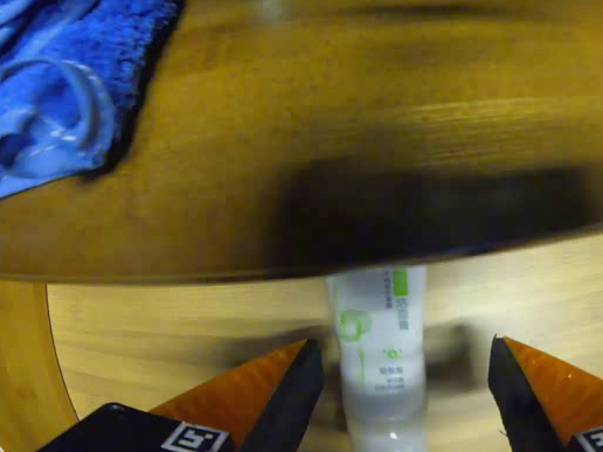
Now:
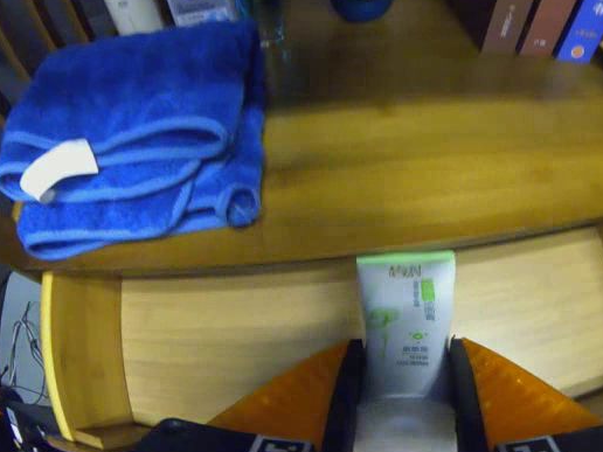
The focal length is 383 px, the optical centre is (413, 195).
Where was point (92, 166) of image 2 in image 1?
moved
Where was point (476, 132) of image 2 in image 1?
out of view
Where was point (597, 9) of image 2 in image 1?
out of view
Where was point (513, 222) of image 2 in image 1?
out of view
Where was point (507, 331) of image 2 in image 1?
out of view
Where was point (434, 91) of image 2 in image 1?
out of view
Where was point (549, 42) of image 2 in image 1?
out of view
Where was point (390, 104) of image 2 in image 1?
out of view
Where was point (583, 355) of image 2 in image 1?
out of view
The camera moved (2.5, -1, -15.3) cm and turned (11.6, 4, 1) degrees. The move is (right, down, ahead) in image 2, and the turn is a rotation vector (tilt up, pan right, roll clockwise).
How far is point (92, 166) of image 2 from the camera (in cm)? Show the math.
Same point in image 1: it moved, so can't triangulate
Depth by eye: about 15.4 cm
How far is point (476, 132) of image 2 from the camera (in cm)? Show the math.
Same point in image 1: out of view, so can't triangulate
Depth by eye: about 27.5 cm
